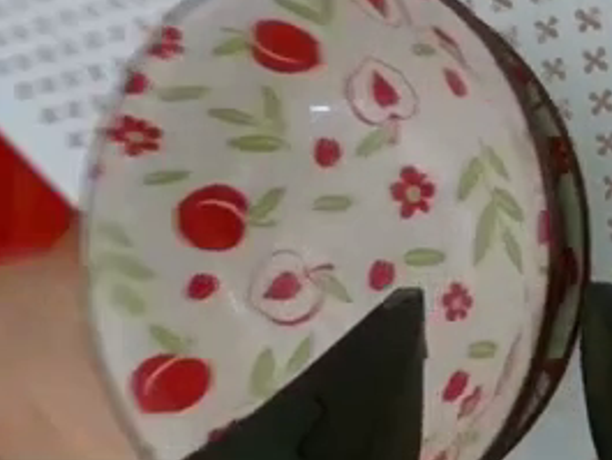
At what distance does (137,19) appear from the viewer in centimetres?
27.5

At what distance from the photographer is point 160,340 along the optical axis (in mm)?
193

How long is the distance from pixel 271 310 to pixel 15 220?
0.346m

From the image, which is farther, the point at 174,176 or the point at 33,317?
the point at 33,317

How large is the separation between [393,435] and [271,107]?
0.131 m

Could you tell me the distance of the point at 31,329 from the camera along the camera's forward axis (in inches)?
20.11

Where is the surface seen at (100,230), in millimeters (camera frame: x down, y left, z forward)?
(0, 50, 196)

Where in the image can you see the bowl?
(317, 230)

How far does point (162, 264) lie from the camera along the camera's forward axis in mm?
199

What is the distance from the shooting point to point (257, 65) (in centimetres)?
18.7

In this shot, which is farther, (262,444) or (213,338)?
(213,338)

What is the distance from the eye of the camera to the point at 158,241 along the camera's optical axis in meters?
0.199

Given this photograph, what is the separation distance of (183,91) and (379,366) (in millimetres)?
129

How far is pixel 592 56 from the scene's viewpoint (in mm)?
192

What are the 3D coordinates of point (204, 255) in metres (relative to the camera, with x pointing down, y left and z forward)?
(0.006, 0.025, 0.202)

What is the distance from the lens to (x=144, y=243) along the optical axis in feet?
0.652

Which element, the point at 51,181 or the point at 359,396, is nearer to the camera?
the point at 359,396

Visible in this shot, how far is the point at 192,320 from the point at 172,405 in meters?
0.023
